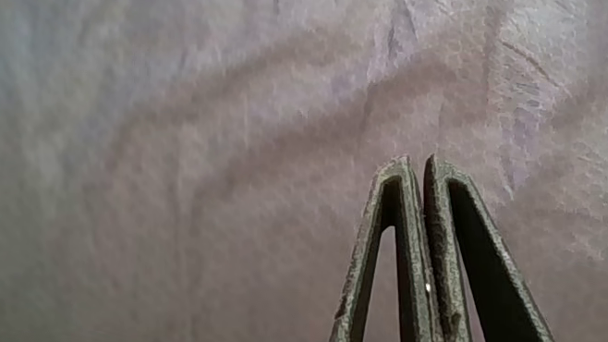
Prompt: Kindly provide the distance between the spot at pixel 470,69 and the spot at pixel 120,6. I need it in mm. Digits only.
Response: 201

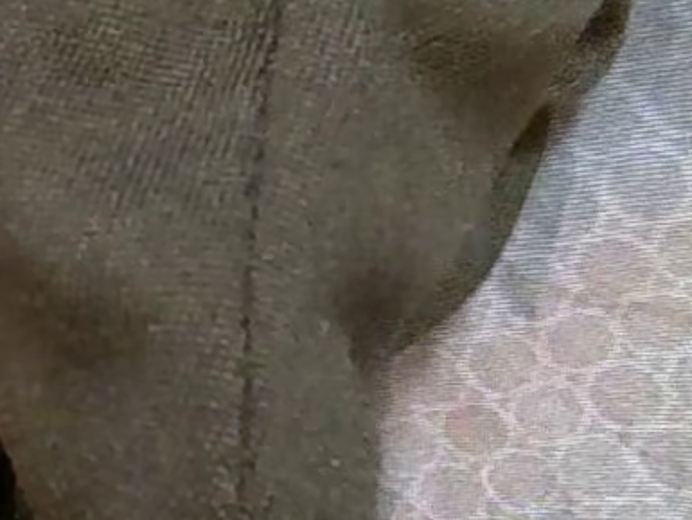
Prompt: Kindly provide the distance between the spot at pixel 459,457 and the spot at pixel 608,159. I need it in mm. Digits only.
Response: 40

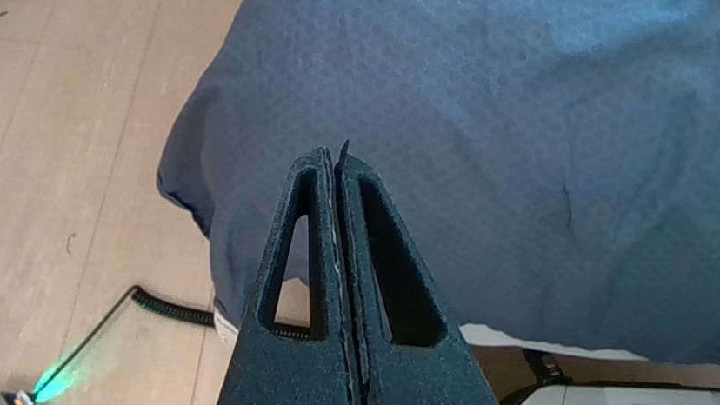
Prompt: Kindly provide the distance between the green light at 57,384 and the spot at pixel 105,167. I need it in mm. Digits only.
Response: 431

